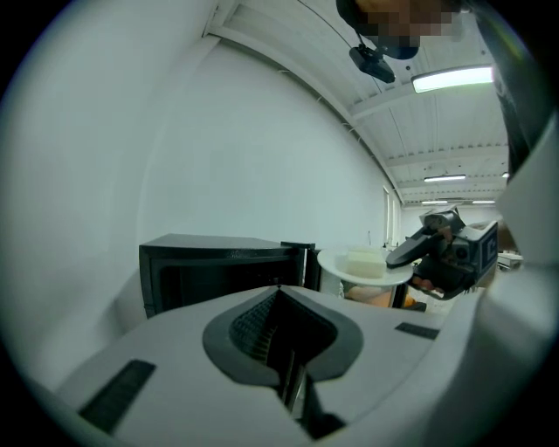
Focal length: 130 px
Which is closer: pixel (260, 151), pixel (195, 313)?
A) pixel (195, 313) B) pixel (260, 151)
A
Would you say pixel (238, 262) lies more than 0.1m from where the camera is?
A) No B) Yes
B
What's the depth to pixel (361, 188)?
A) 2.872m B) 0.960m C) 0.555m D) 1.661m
D
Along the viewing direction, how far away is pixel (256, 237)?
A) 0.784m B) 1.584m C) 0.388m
A
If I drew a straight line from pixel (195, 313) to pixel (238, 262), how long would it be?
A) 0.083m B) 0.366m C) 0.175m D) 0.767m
C
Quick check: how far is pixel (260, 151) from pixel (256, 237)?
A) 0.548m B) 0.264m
A
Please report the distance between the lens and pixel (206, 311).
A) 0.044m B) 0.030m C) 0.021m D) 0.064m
D
